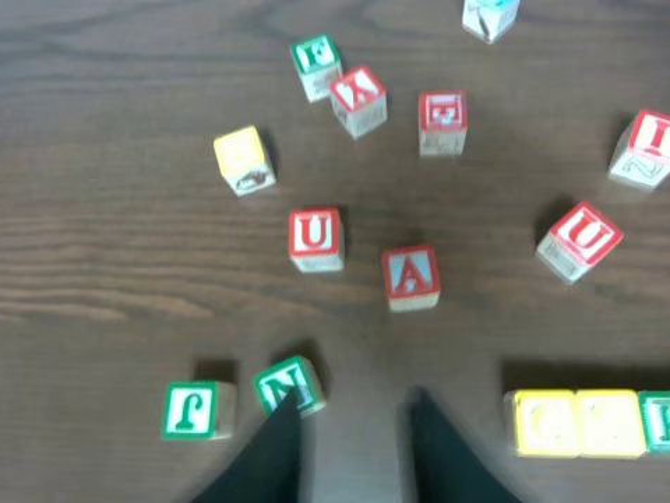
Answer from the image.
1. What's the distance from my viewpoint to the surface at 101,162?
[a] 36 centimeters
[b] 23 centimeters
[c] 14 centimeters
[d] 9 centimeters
a
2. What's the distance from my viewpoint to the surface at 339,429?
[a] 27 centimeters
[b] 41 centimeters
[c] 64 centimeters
a
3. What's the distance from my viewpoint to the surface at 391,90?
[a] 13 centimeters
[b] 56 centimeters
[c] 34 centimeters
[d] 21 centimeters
c
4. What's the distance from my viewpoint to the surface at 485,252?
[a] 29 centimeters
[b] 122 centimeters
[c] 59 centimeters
a
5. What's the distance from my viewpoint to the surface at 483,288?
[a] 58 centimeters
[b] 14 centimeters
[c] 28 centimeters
c
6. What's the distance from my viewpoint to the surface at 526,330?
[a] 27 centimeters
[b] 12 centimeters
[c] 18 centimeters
a
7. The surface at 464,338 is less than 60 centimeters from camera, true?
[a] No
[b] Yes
b
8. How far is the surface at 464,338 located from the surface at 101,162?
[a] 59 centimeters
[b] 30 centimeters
b
